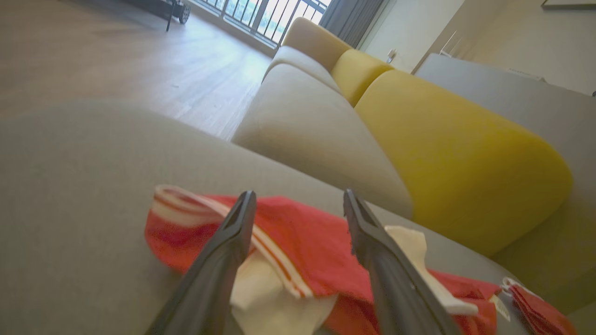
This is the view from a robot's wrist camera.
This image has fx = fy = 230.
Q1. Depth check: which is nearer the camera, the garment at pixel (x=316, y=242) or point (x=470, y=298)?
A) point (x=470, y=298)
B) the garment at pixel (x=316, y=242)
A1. B

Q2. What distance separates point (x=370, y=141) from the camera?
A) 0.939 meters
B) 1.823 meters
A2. A

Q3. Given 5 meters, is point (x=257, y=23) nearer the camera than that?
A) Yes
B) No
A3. A

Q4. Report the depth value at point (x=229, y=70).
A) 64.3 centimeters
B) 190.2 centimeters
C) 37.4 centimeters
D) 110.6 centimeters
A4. B

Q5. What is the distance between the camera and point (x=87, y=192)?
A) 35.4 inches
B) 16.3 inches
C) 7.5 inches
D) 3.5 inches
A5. C

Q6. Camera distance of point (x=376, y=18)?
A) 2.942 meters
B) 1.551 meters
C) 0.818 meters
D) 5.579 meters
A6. A

